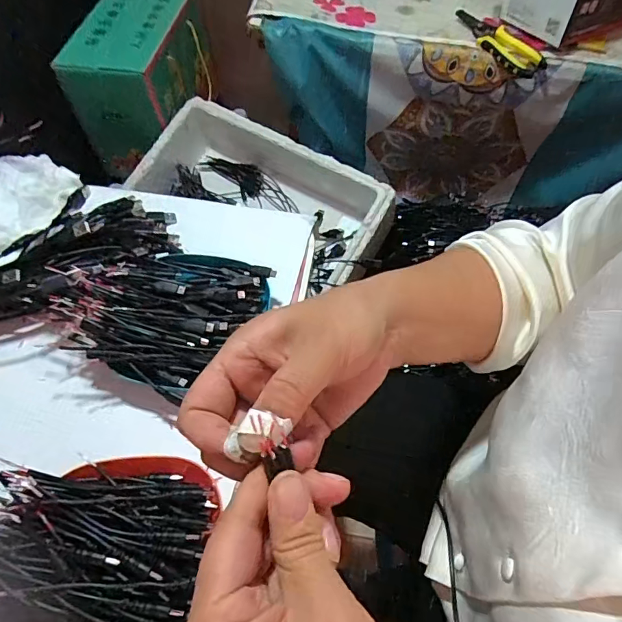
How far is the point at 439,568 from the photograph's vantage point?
319mm

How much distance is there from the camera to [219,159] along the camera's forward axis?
90.6cm

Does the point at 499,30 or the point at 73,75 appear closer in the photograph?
the point at 499,30

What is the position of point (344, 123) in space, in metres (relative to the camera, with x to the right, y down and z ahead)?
(0.062, -0.329, 0.792)

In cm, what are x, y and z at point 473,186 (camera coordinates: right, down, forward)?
(33.9, -25.8, 92.0)

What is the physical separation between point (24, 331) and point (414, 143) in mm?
696

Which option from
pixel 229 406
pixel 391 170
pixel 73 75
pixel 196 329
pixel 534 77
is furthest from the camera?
pixel 391 170

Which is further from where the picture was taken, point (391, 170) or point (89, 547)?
point (391, 170)

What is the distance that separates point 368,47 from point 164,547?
70.6cm

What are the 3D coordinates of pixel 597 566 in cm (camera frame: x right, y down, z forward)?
(12.8, 11.3, 19.6)

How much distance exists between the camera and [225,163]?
0.91 m

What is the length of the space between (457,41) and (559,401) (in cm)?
64.8

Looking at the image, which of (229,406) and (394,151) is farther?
(394,151)

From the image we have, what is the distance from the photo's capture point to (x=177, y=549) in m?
0.32

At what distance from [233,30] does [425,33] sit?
45.0cm

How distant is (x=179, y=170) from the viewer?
34.20 inches

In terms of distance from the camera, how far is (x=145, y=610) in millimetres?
295

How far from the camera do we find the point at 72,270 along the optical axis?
419 millimetres

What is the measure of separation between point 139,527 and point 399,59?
70.7 centimetres

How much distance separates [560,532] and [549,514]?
0.01 m

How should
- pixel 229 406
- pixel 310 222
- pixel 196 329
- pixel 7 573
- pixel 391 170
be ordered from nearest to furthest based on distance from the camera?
pixel 229 406
pixel 7 573
pixel 196 329
pixel 310 222
pixel 391 170

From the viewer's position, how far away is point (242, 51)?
989 millimetres

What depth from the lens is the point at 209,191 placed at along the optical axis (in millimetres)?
883
